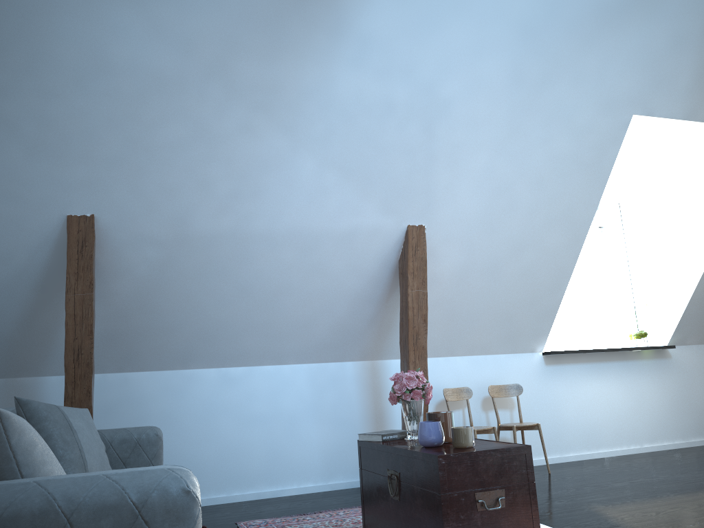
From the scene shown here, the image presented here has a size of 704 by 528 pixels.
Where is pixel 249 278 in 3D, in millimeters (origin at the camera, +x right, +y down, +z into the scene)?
(-709, 97, 4206)

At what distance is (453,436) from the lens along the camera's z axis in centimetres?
255

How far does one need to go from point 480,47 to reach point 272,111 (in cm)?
139

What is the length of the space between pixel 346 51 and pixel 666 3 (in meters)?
2.25

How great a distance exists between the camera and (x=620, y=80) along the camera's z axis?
14.1ft

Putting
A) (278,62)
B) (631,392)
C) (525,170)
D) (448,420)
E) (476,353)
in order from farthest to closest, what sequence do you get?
(631,392)
(476,353)
(525,170)
(278,62)
(448,420)

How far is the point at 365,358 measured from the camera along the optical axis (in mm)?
4875

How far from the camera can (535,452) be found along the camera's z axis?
17.1ft

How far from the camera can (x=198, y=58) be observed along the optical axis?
342 centimetres

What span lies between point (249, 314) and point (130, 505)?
3090mm

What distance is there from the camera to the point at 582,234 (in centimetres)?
489

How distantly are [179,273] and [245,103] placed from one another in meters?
1.21

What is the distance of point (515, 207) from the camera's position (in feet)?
15.0

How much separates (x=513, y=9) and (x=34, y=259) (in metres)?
3.33

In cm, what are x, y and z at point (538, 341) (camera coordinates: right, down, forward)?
(164, 68, 536)

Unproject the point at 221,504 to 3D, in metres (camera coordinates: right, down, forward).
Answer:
(-0.92, 1.70, 4.30)

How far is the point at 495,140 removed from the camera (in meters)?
4.23

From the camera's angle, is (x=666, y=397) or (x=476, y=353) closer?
(x=476, y=353)

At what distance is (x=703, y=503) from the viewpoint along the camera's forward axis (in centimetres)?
342

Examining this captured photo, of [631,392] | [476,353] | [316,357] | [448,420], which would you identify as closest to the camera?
[448,420]

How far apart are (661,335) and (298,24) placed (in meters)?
4.66

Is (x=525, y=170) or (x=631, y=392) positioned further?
(x=631, y=392)

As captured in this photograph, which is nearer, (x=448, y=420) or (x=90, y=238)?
(x=448, y=420)
